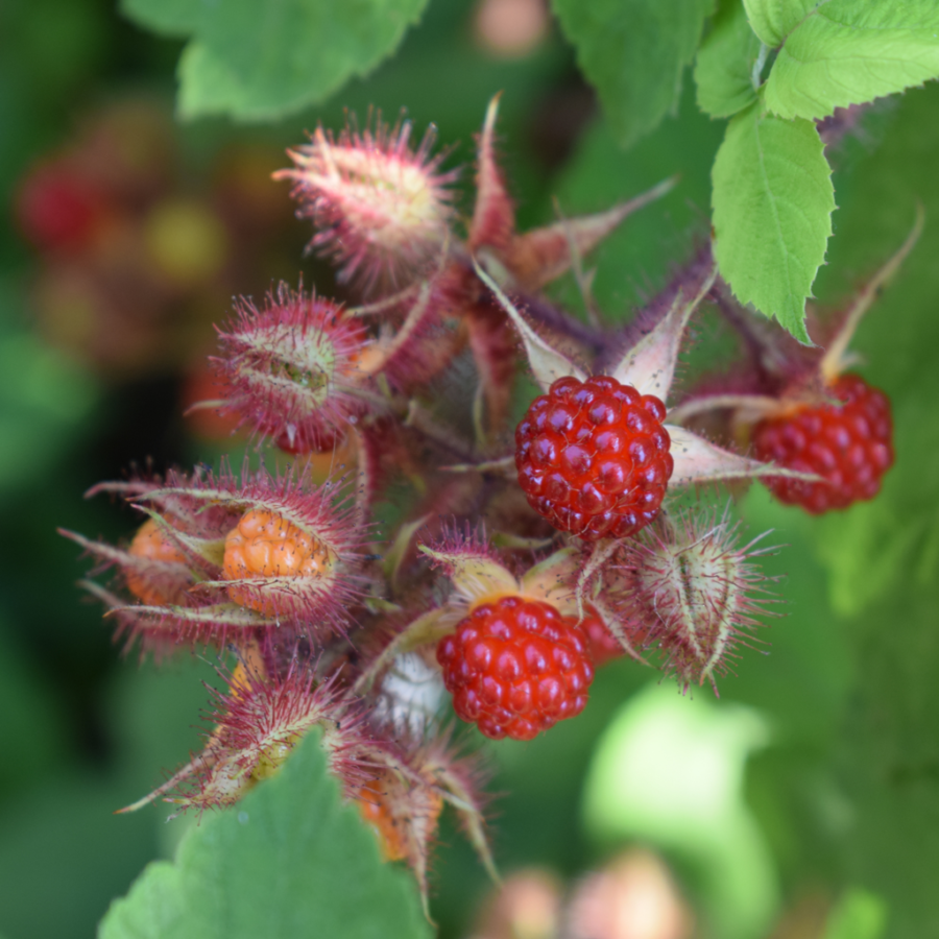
Input: In this picture, how far from the camera is the unripe orange berry located at <270, 556>?
Output: 4.5 inches
Input: Along the viewing direction, how far away is the green leaf located at <771, 213>?
Output: 4.6 inches
Input: what's the real distance the ripe red raspberry located at <595, 456> to the unripe orange berry located at <270, 556>
Output: 1.0 inches
Input: Where along the depth axis is the ripe red raspberry located at <595, 456>, counting from the camera?
Output: 4.3 inches
Input: depth from camera for the spot at pixel <273, 631>
Output: 4.6 inches
Input: I want to know how far the spot at pixel <526, 277> is from the camera.
Output: 5.3 inches
Input: depth from camera for the spot at pixel <407, 448>
Output: 5.0 inches
